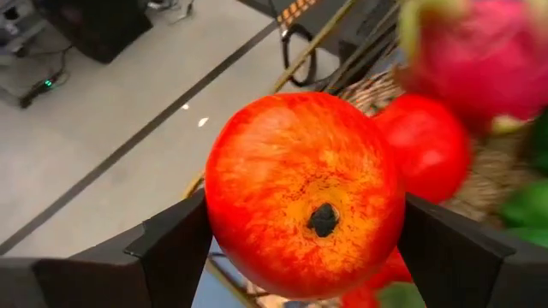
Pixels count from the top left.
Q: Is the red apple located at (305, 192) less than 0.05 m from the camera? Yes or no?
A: No
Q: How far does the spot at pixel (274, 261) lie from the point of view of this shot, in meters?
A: Somewhere near 0.083 m.
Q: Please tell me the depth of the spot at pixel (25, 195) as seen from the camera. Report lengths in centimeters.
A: That's 147.0 cm.
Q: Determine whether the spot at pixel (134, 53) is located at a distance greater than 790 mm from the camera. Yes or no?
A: Yes
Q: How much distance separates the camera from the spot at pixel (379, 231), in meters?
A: The camera is 0.085 m from the spot at pixel (379, 231).
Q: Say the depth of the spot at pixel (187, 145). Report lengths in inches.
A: 54.0 in from the camera.
